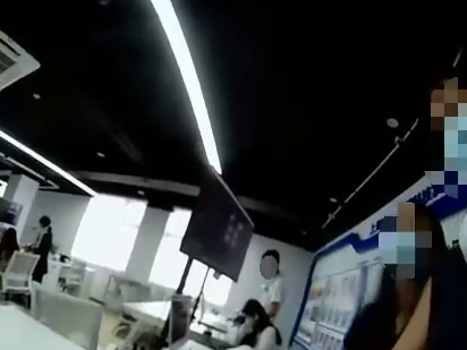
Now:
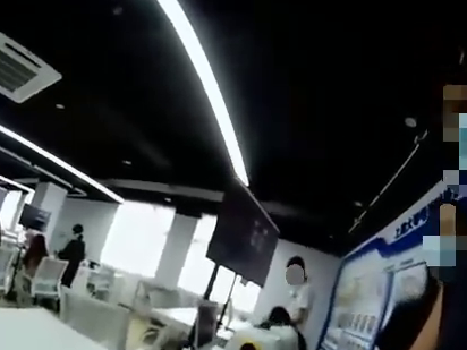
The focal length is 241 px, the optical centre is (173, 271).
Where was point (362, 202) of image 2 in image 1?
[337, 198]
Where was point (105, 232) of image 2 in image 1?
[76, 226]
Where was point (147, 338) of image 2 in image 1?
[119, 332]
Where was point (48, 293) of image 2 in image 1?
[19, 289]
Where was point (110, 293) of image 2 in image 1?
[81, 288]
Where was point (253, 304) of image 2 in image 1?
[225, 297]
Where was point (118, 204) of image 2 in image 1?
[90, 197]
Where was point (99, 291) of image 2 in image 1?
[69, 285]
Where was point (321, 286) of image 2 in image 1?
[294, 279]
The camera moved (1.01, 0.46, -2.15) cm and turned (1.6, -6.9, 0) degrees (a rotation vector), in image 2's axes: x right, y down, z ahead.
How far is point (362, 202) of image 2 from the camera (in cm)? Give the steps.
Same point in image 1: (337, 198)
Lens distortion: too large to triangulate
Depth by eye ~ 235.7 cm
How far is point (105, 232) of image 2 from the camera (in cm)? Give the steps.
Same point in image 1: (76, 226)
Lens distortion: too large to triangulate
Depth by eye ~ 558.5 cm
